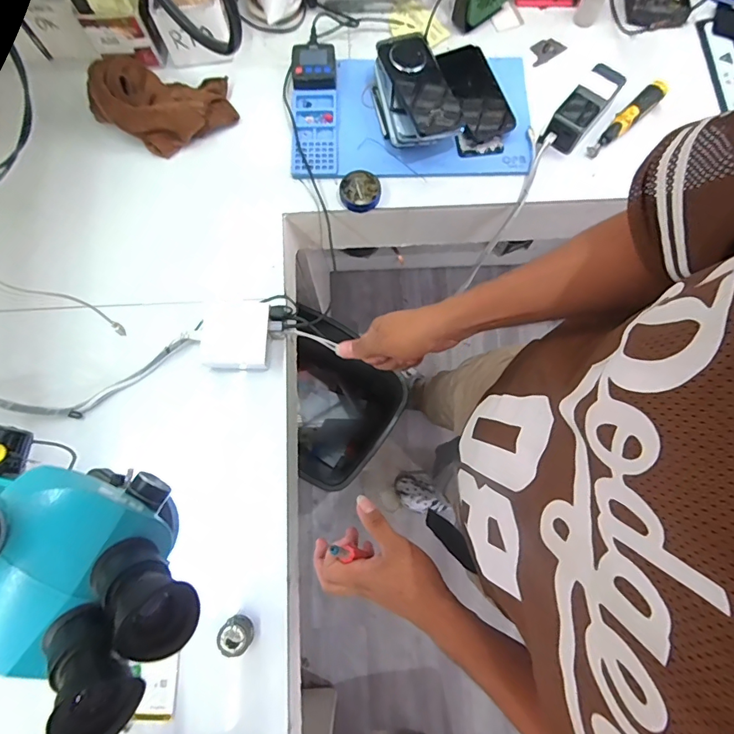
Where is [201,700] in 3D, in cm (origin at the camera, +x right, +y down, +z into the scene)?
(-19.7, 39.8, 52.1)

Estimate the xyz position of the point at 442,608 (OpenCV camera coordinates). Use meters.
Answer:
(0.073, 0.235, 0.425)

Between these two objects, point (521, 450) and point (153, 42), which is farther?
point (153, 42)

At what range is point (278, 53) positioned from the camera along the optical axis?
72.4 cm

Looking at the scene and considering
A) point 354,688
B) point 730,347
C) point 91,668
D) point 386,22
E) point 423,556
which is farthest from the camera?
point 354,688

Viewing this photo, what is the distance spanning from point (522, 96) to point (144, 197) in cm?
61.5

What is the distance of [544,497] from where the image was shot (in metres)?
0.274

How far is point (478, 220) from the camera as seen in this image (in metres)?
0.709

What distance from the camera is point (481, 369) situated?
66.9cm

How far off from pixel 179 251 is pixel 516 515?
2.039 ft

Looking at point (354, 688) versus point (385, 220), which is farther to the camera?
point (354, 688)

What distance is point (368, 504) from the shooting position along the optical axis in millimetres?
481

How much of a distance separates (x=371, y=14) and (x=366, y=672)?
4.937 ft

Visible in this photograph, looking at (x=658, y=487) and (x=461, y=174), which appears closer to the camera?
(x=658, y=487)

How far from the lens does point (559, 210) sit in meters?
0.693

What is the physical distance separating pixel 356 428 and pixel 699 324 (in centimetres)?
111.4

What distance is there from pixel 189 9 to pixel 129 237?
0.339 m

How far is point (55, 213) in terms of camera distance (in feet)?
2.188

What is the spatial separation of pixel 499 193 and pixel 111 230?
1.980 feet

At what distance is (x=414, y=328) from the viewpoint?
18.53 inches

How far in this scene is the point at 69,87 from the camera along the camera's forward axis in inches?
28.77

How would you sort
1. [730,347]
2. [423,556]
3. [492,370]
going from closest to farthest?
[730,347] < [423,556] < [492,370]

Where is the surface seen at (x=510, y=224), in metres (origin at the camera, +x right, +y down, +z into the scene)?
(0.233, -0.232, 0.710)
